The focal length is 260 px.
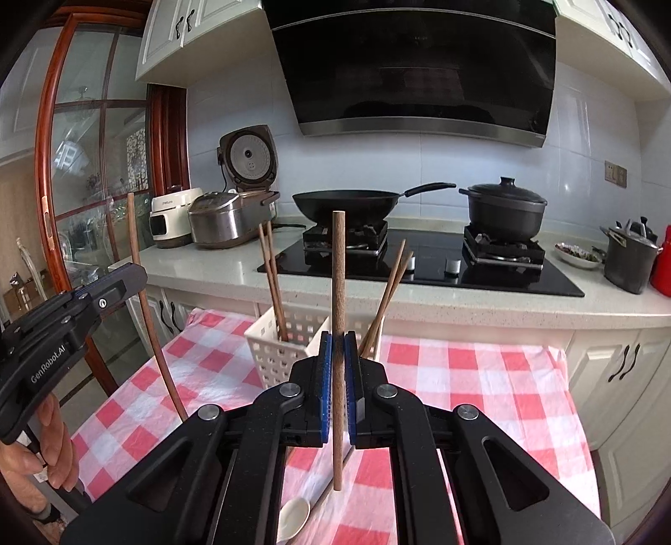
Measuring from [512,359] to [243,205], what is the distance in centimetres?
86.3

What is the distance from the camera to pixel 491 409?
12.00 inches

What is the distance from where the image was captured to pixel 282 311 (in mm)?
347

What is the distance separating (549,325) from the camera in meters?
0.375

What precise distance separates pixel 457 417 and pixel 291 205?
3.642 feet

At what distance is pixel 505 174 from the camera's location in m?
0.782

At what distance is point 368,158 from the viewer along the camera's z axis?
3.021ft

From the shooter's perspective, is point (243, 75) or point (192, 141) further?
point (192, 141)

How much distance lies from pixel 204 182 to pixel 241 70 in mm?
620

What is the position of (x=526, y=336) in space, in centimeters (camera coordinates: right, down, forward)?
(38.3, 12.1, 41.2)

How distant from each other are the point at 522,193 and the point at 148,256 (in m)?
1.274

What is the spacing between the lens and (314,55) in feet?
1.960

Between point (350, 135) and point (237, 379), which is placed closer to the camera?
point (237, 379)

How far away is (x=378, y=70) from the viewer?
607mm

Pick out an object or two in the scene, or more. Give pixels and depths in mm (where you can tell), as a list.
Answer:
- white spoon (294, 518)
- white perforated utensil basket (277, 348): 276 mm

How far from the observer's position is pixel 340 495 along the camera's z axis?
219mm

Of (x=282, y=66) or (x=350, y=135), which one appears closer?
(x=282, y=66)

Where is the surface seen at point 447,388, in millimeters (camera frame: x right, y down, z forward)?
(178, 180, 363)
